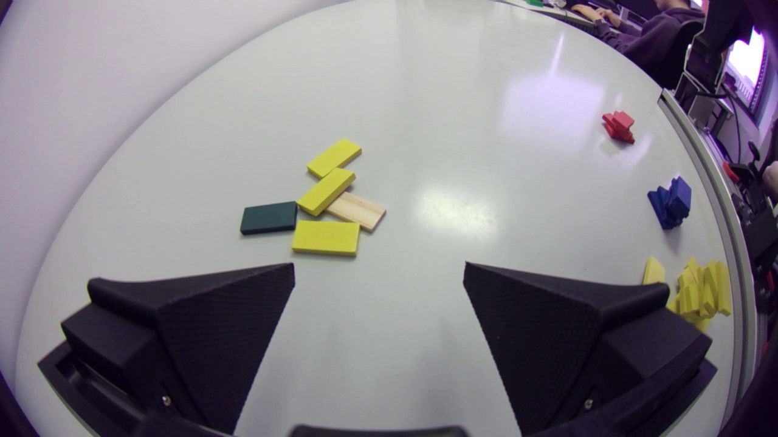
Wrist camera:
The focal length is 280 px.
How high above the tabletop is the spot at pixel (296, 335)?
It's 0.0 cm up.
